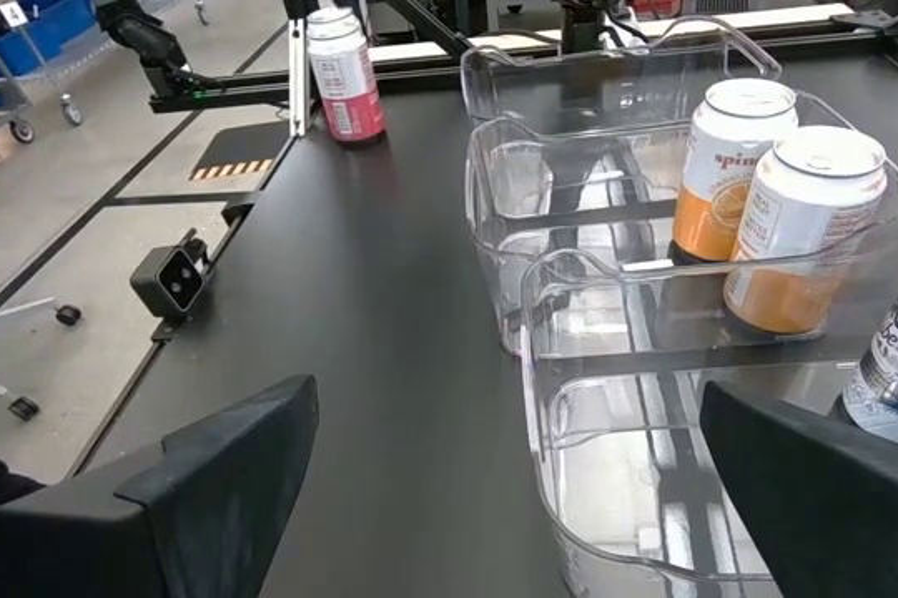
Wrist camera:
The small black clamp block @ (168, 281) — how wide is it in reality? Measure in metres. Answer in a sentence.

Width-wise, the small black clamp block @ (168, 281) comes in at 0.054 m.

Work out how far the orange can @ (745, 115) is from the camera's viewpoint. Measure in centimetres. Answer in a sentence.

The orange can @ (745, 115) has a depth from the camera of 34.2 cm.

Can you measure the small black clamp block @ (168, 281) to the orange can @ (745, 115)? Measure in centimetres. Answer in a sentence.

Taking depth into account, the small black clamp block @ (168, 281) and the orange can @ (745, 115) are 44.6 cm apart.

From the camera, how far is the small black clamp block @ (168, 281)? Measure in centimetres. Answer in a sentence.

The distance between the lens and the small black clamp block @ (168, 281) is 44.3 cm.

